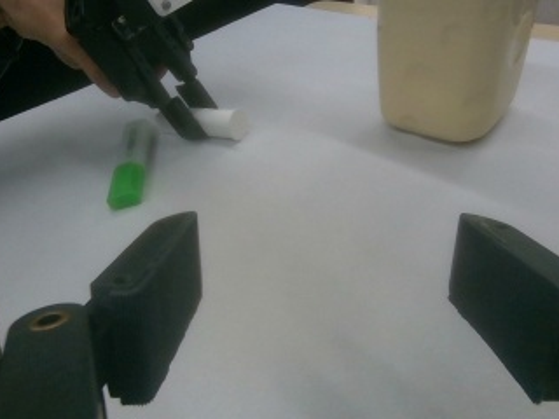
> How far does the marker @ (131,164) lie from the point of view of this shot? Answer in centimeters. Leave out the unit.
31.0
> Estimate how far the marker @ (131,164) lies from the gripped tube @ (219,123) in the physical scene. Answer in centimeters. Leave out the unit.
7.9
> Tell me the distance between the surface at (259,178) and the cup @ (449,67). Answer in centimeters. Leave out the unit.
14.7
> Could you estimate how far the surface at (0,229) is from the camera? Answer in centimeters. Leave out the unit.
29.7
